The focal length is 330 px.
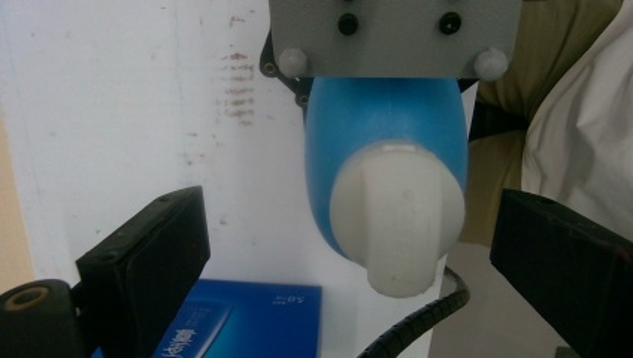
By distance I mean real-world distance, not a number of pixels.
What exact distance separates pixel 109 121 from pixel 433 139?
0.372 meters

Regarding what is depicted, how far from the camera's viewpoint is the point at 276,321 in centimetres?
32.3

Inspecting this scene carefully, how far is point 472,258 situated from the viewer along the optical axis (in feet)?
3.419

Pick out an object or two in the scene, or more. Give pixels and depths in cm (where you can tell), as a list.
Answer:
- cap (396, 224)
- bottle (385, 127): 8.1 cm

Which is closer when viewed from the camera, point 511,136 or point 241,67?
point 241,67

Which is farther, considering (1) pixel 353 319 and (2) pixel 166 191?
(1) pixel 353 319

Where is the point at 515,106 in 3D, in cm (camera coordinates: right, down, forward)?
(28.2, -10.4, 45.7)

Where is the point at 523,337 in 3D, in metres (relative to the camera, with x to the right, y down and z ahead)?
(0.726, 0.558, 1.131)

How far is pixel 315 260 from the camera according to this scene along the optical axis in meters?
0.377

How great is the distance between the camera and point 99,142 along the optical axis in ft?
1.170

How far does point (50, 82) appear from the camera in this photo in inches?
13.49

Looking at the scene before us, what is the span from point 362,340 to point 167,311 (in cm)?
38.2

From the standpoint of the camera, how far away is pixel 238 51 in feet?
1.060

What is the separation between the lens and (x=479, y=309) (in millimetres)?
1117

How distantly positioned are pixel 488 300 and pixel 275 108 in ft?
3.638

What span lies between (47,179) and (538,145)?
592 millimetres

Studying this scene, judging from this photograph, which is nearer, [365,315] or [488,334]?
[365,315]

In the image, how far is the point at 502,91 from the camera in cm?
44.6
